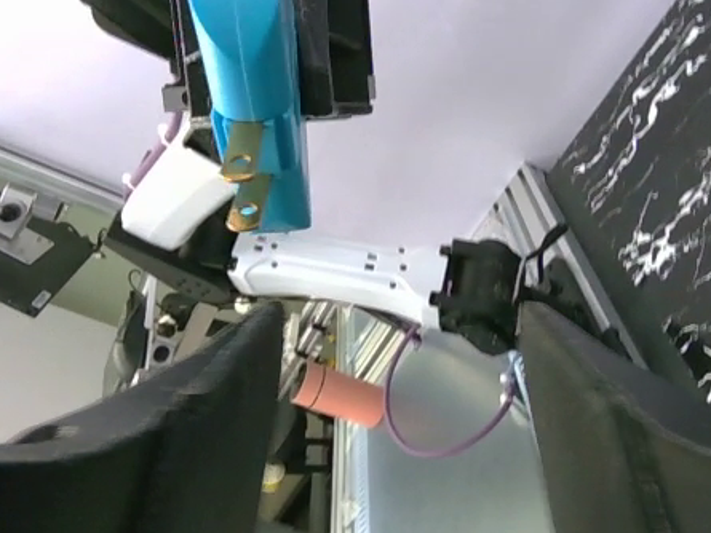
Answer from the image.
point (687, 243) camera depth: 19.6 in
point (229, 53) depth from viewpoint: 4.4 in
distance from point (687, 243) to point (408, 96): 15.9 in
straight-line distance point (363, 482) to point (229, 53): 34.8 in
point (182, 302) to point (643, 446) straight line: 35.9 in
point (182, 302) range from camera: 36.8 in
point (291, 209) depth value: 5.6 in
